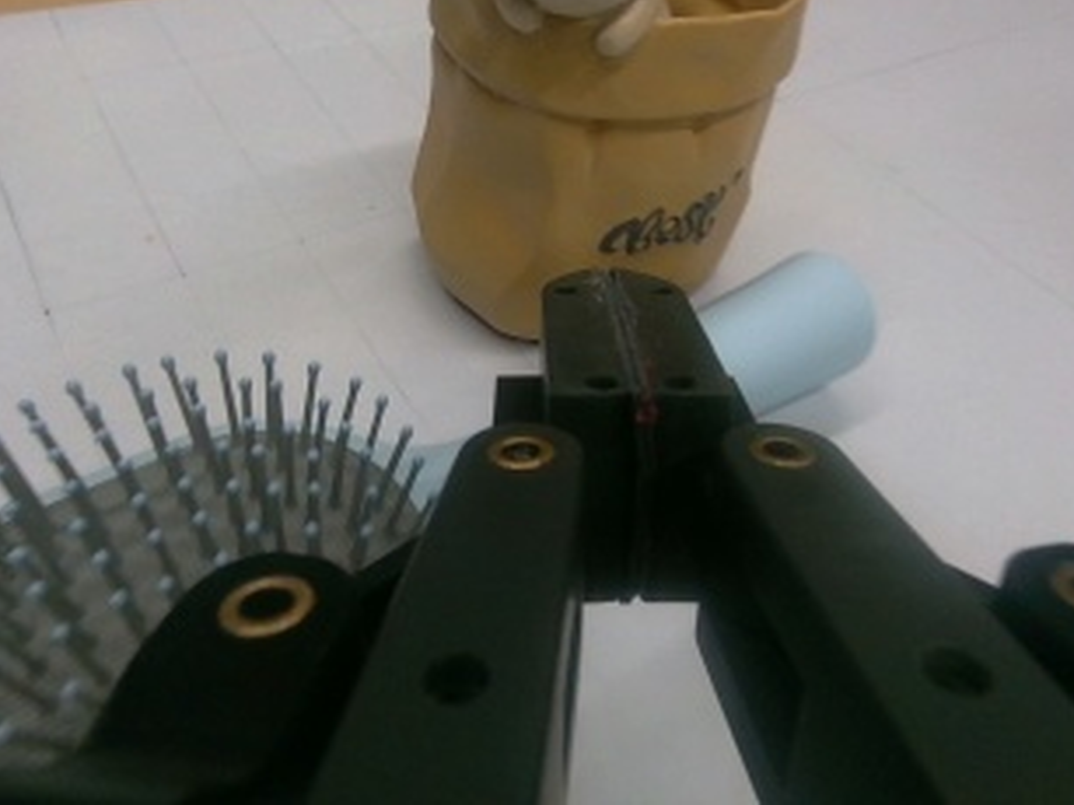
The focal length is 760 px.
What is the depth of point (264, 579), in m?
0.063
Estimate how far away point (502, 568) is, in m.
0.062
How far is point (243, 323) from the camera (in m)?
0.181
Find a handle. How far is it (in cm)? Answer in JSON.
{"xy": [795, 323], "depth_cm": 16.3}
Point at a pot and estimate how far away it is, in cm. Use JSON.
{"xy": [613, 159], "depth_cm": 14.8}
